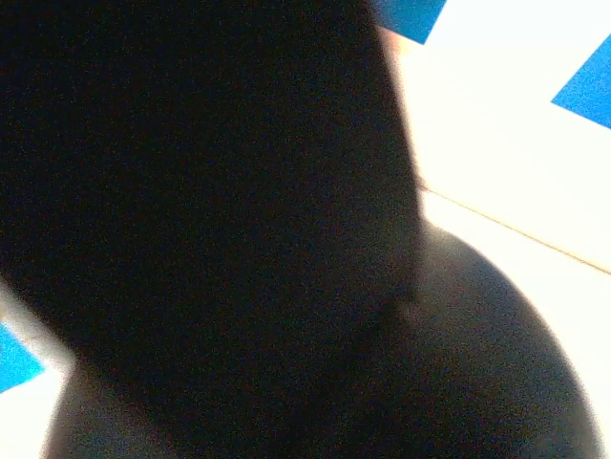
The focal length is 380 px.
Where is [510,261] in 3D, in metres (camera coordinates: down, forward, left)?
(0.033, 0.388, -0.215)

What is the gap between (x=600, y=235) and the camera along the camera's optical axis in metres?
0.40

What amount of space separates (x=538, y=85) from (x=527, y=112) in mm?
25

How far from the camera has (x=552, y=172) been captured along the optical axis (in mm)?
372

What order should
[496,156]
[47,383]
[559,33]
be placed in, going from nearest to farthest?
[47,383] → [559,33] → [496,156]

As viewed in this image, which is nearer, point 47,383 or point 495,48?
point 47,383

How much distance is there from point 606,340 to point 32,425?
1.531ft

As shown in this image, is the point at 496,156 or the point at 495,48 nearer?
the point at 495,48

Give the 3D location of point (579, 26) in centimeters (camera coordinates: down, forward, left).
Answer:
(-15.7, 28.9, -21.4)

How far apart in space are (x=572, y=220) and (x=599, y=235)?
0.114 ft

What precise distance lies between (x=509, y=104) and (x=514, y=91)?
0.01 metres

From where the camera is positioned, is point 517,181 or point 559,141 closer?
point 559,141

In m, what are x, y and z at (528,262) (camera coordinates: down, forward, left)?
(0.035, 0.396, -0.239)

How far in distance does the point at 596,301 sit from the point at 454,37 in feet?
1.00

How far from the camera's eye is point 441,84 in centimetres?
35.1

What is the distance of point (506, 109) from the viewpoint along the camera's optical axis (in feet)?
1.14

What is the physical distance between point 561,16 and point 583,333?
0.28 meters

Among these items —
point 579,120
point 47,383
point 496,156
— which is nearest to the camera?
point 47,383

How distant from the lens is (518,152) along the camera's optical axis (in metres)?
0.37

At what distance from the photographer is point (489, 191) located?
40.9 centimetres

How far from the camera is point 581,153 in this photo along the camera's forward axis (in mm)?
350

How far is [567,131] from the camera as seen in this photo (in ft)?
1.12

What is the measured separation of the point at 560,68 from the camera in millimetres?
311
